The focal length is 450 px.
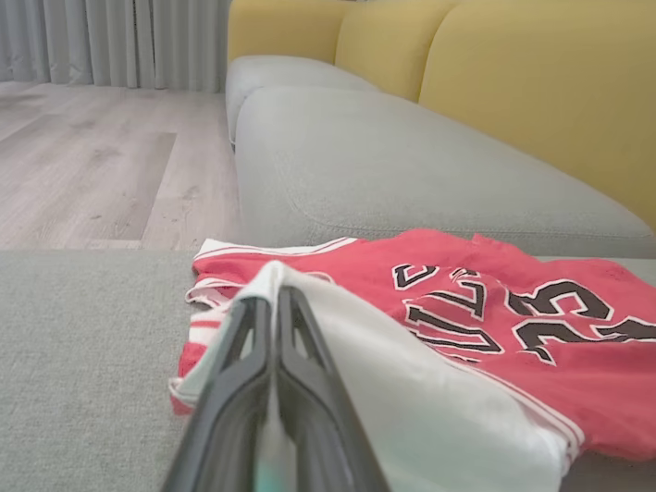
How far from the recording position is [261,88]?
4.727 ft

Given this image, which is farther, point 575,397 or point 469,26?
point 469,26

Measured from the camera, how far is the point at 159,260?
0.355 meters

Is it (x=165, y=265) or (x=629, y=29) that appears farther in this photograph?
(x=629, y=29)

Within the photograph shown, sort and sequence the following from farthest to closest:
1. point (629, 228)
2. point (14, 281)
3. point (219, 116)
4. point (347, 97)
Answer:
point (219, 116) > point (347, 97) > point (629, 228) > point (14, 281)

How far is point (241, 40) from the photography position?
258.2 centimetres

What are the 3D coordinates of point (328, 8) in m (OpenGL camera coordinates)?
(-0.006, 1.311, -2.561)

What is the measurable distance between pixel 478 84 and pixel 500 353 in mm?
1156

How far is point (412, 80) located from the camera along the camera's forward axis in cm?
164.7

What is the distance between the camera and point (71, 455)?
0.584 ft

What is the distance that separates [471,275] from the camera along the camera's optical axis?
1.095ft

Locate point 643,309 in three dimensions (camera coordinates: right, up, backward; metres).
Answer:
(0.207, -0.042, -0.317)

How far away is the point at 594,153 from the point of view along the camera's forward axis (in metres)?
0.876

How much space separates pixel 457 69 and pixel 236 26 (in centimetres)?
166.4

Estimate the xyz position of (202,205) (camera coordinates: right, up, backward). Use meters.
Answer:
(-0.400, 0.128, -1.408)

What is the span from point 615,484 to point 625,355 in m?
0.081

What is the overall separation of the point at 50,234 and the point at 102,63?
2.564 metres

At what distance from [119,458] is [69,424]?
33mm

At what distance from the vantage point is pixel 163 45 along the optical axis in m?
3.197

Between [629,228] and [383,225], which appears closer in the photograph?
[383,225]

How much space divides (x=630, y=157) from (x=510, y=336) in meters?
0.674

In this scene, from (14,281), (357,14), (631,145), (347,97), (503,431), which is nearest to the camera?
(503,431)

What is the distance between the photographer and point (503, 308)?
1.027 feet
